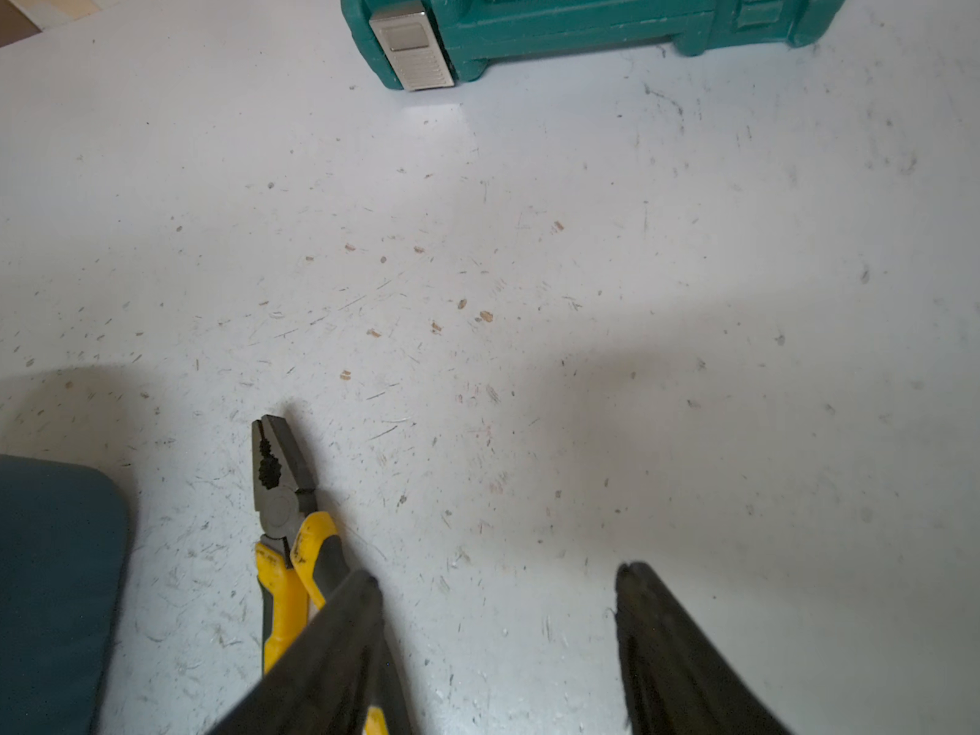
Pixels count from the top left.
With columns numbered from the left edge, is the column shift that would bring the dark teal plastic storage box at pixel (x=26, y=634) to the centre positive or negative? positive
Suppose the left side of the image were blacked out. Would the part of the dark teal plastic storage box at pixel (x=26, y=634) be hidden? yes
